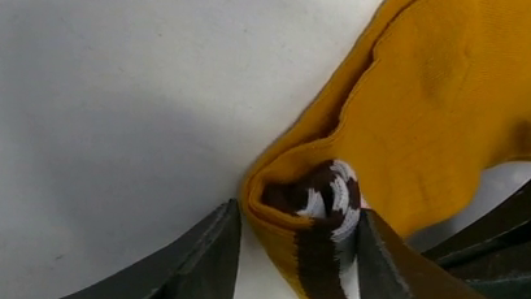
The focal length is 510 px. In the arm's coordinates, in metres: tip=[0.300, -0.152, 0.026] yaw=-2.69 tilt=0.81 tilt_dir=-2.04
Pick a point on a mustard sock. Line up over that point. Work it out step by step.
Mustard sock: at (462, 89)
Going straight down, the gripper lands at: (297, 217)
Gap right in the image ≈ 0.086 m
Gap up in the image ≈ 0.021 m
Image right, in the arm's axes = (cos(yaw), sin(yaw)) = (cos(-2.69), sin(-2.69)) = (-0.900, -0.436)
Image up, in the arm's axes = (-sin(yaw), cos(yaw)) = (0.436, -0.900)
Move = gap right × image right + gap up × image up = 0.086 × (-0.900, -0.436) + 0.021 × (0.436, -0.900) = (-0.068, -0.056) m
Goal = tip + move = (0.300, -0.152) + (-0.068, -0.056) = (0.232, -0.208) m
Length of the move = √((-0.068)² + (-0.056)²) = 0.088 m
Lined up before moving (within 0.02 m)? 0.088 ≥ 0.02, so no
